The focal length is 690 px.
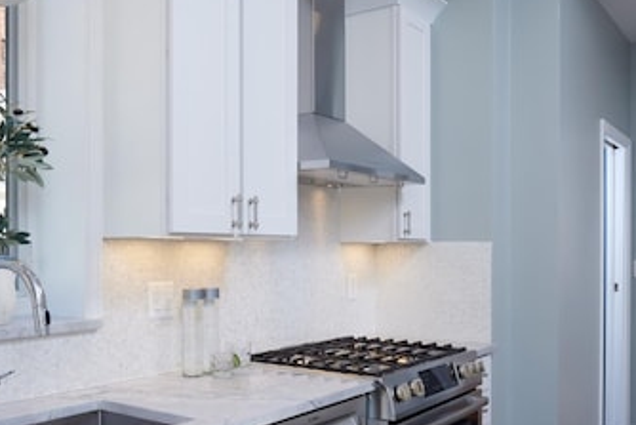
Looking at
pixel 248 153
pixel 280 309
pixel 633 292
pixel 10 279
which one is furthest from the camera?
pixel 633 292

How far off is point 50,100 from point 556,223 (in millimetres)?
2317

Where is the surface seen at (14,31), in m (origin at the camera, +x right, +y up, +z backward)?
(-1.00, 0.59, -2.27)

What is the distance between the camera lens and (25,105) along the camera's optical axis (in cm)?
225

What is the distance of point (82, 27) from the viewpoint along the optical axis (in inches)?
84.8

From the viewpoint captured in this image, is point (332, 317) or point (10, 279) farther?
point (332, 317)

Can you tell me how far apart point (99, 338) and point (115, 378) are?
15 centimetres

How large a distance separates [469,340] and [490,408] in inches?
13.5

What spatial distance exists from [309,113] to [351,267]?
0.96 metres

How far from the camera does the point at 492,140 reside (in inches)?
131

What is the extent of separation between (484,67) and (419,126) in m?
0.41

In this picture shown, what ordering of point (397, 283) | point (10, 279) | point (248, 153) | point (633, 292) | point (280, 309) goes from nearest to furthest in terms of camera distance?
1. point (10, 279)
2. point (248, 153)
3. point (280, 309)
4. point (397, 283)
5. point (633, 292)

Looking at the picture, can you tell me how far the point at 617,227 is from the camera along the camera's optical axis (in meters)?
4.76

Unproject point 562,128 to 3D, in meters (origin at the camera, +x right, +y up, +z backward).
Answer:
(1.17, 0.40, -3.38)

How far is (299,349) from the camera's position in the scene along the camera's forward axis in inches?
115

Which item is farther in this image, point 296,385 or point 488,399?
point 488,399

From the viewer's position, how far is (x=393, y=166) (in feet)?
9.28

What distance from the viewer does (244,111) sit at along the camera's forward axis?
2.34 metres

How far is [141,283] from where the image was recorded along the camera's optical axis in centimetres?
234

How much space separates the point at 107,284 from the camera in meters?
2.22

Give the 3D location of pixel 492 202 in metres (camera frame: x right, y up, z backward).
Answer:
(0.83, 0.04, -3.33)

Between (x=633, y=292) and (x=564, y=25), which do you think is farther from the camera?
(x=633, y=292)

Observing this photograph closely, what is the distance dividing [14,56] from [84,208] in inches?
23.2
